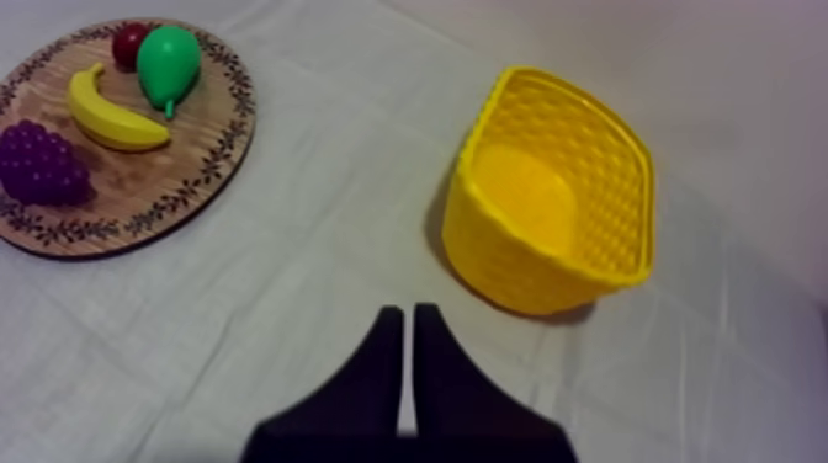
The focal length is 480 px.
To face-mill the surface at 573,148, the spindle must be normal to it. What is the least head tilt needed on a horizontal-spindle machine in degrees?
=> 9°
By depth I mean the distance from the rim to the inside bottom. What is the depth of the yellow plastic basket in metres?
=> 0.104 m
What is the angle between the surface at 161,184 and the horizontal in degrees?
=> 12°
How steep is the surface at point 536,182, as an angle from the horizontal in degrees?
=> 3°
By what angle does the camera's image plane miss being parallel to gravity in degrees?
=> 54°
